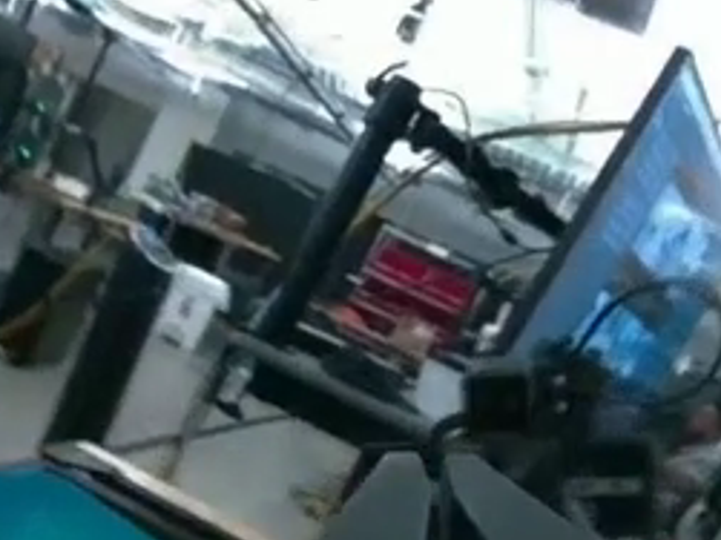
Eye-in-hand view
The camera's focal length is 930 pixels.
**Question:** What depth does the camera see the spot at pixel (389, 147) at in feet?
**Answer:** The spot at pixel (389, 147) sits about 4.1 ft away.

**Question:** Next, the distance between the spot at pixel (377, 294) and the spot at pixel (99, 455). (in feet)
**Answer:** About 12.9 ft apart.

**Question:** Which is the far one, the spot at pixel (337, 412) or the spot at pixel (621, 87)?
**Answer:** It's the spot at pixel (621, 87).

